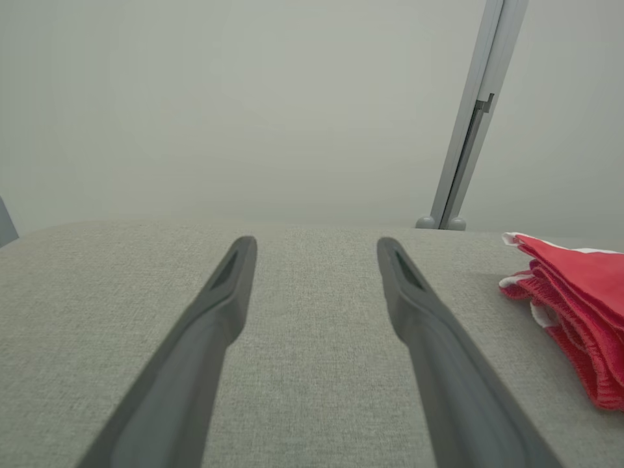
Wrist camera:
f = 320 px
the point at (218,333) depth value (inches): 3
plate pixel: not visible
